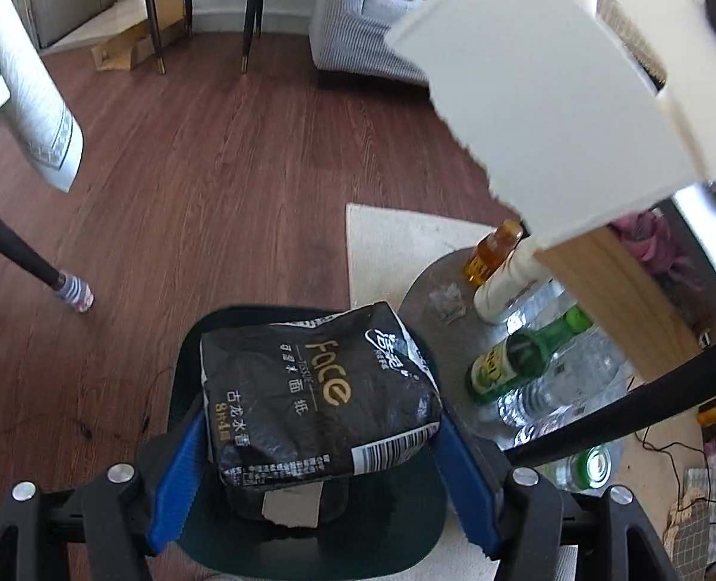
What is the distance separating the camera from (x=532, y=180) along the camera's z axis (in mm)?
84

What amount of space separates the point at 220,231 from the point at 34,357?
443 millimetres

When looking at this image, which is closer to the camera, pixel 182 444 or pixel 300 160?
pixel 182 444

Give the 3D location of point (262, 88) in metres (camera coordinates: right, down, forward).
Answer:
(-0.282, -0.636, 0.986)

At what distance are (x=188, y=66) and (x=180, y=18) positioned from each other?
1.216 feet

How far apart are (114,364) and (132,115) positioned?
2.499 ft

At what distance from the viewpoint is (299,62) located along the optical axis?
3.695 feet

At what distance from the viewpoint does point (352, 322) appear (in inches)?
4.73

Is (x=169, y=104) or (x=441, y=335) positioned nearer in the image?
(x=441, y=335)

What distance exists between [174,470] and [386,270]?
64.8 cm

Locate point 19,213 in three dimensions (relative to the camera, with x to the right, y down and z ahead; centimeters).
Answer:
(-80.7, -20.4, 58.4)

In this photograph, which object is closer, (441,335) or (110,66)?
(441,335)

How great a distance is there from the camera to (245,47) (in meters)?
0.953

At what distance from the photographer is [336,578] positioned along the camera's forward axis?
203 mm

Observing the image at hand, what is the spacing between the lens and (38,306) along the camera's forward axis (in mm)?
499

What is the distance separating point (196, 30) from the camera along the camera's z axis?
1.193m

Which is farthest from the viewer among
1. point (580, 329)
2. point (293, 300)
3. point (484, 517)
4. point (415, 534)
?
point (293, 300)

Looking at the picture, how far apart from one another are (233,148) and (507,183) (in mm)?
862

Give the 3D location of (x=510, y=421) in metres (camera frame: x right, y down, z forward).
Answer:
(0.215, 0.177, 0.454)

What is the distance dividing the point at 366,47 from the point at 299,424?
1.044 meters

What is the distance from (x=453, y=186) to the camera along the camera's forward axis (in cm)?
90.2

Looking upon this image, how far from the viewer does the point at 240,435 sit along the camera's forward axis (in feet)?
0.299

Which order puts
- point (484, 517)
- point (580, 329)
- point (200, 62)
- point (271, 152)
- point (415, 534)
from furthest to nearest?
point (200, 62) → point (271, 152) → point (580, 329) → point (415, 534) → point (484, 517)
